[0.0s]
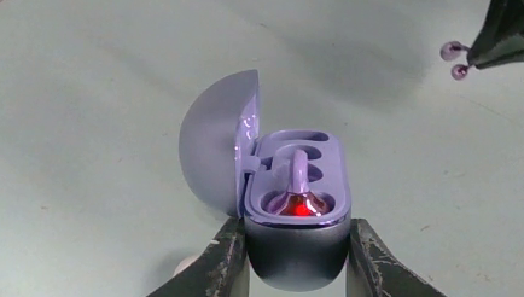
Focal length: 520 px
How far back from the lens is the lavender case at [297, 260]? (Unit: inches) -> 4.4
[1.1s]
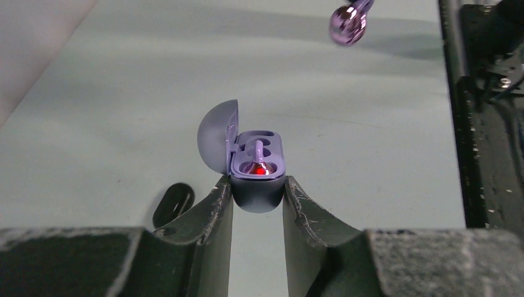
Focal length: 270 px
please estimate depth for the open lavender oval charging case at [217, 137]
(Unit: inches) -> 5.0
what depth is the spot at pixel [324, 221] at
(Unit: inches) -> 3.3
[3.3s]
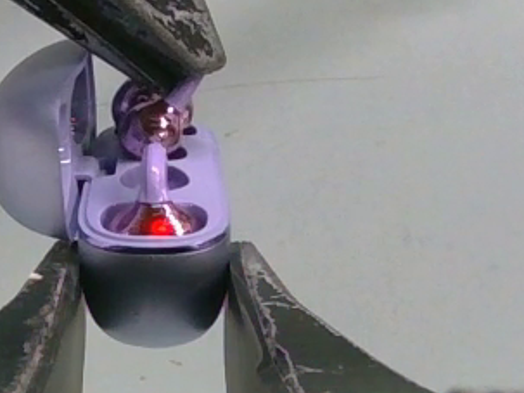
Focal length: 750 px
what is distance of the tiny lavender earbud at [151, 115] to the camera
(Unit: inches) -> 5.7
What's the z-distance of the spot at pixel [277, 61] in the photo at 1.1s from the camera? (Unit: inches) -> 18.1
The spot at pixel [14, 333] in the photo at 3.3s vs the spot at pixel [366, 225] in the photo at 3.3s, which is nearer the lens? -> spot at pixel [14, 333] in the photo at 3.3s
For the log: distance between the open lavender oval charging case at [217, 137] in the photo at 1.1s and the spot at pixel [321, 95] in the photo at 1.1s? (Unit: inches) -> 12.7
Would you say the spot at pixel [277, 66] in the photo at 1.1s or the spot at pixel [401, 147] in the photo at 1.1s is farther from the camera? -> spot at pixel [277, 66] in the photo at 1.1s
